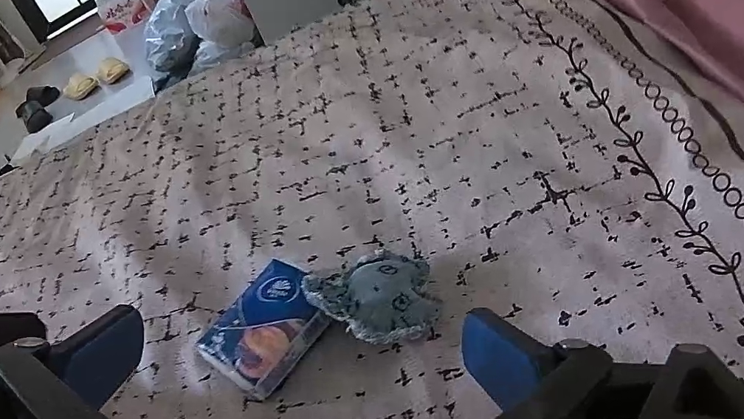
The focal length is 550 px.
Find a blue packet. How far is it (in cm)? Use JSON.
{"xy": [263, 333], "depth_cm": 28.3}
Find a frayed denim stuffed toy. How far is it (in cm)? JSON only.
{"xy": [382, 304], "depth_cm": 26.9}
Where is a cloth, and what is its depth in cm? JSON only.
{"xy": [480, 120], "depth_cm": 35.6}
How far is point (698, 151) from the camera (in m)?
0.25
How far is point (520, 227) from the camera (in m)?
0.29
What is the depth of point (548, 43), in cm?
36.7
